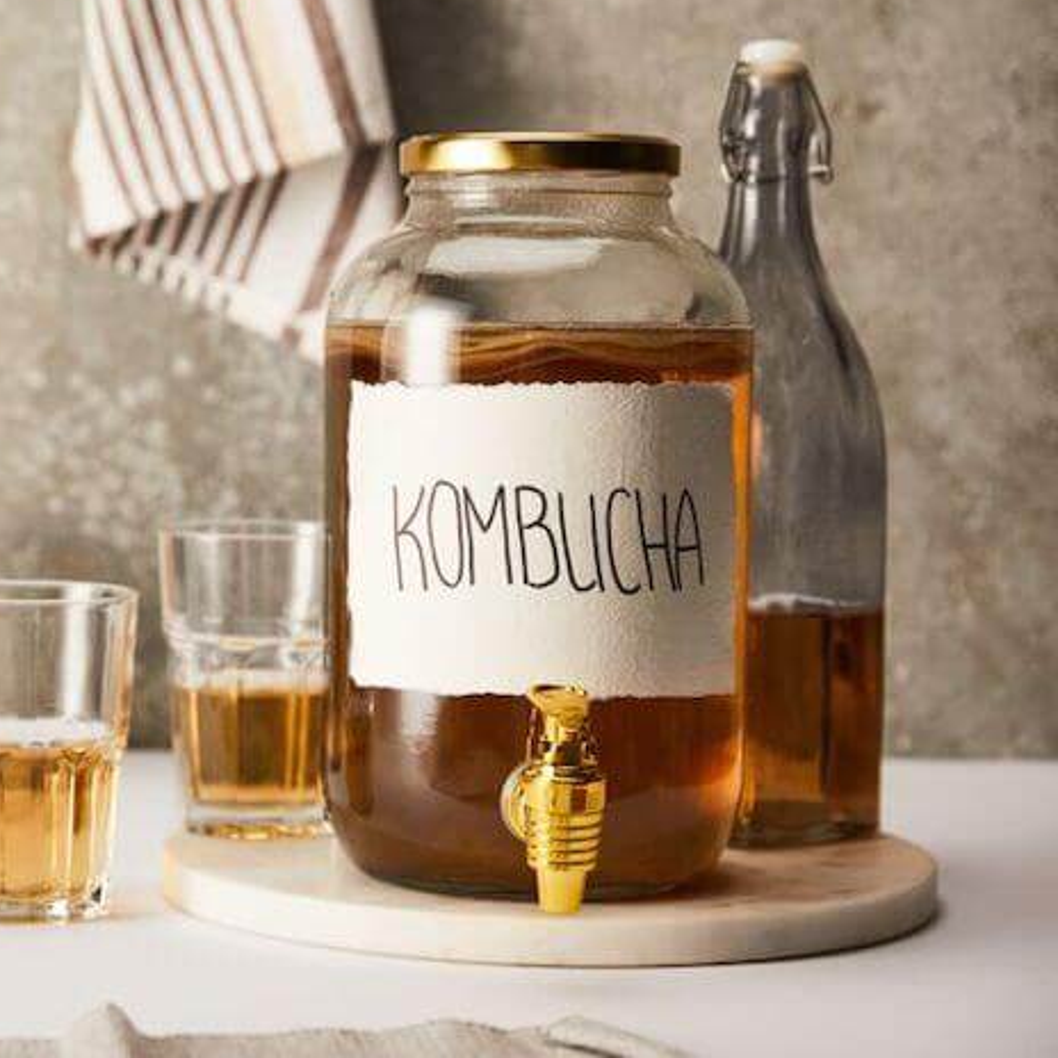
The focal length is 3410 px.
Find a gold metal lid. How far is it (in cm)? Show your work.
Position in the image: (539, 153)
Edge pixels: (402, 153), (680, 153)
Span in the image = 680 − 402 = 278 px
True span ≈ 10.2 cm
Distance from the camera = focal length × true span ÷ span in the image = 3410 × 10.2 ÷ 278 = 125.1 cm
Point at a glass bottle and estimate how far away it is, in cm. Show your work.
Position in the image: (803, 479)
Edge pixels: (776, 42), (824, 835)
Span in the image = √((824 − 776)² + (835 − 42)²) = 794 px
True span ≈ 33.3 cm
Distance from the camera = focal length × true span ÷ span in the image = 3410 × 33.3 ÷ 794 = 143.0 cm
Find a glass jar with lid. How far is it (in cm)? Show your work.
Position in the image: (539, 525)
Edge pixels: (539, 135), (539, 894)
Span in the image = 894 − 135 = 759 px
True span ≈ 27.9 cm
Distance from the camera = focal length × true span ÷ span in the image = 3410 × 27.9 ÷ 759 = 125.3 cm
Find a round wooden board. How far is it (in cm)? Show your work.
Position in the image: (589, 936)
Edge pixels: (165, 894), (931, 908)
Span in the image = √((931 − 165)² + (908 − 894)²) = 766 px
True span ≈ 28.2 cm
Distance from the camera = focal length × true span ÷ span in the image = 3410 × 28.2 ÷ 766 = 125.5 cm
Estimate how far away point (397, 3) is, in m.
1.67
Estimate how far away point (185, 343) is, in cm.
169.0
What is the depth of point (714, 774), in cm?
126.4
